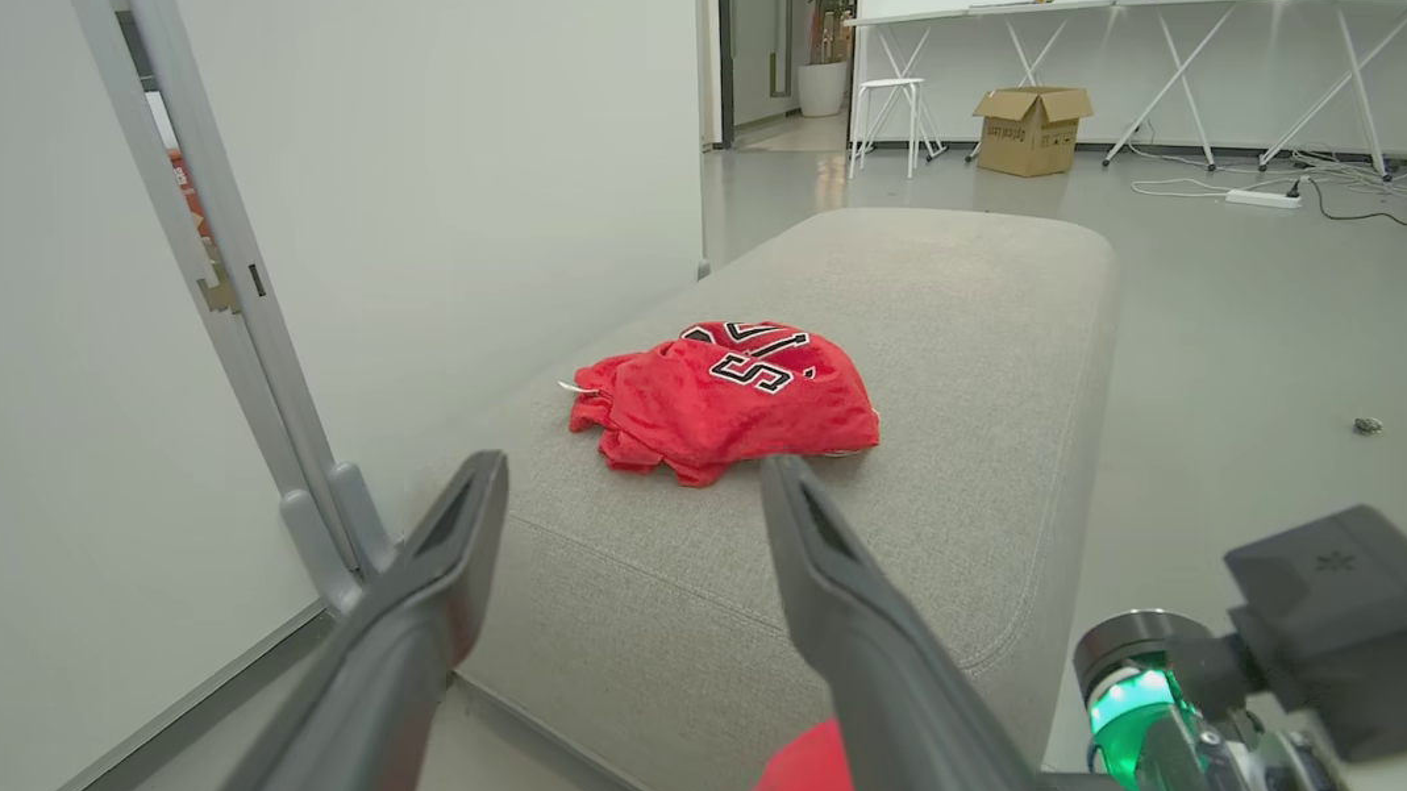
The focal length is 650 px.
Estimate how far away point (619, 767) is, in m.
0.552
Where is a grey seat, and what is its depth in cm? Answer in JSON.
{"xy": [635, 652], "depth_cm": 46.8}
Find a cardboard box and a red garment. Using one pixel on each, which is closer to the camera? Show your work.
Cardboard box: at (1032, 115), depth ~ 246.0 cm
Red garment: at (746, 391), depth ~ 48.2 cm
Compare the depths: 48.2 < 246.0
Closer to the camera: red garment
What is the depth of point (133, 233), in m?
0.590
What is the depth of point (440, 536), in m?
0.086
